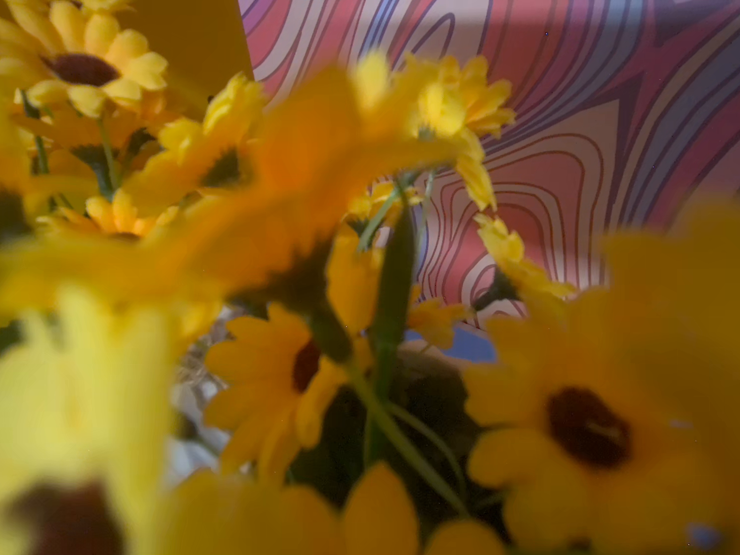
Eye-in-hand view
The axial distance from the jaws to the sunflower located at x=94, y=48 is 7 cm.
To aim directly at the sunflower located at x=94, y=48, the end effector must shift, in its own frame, up.
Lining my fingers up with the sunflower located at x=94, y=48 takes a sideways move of 10 cm left.
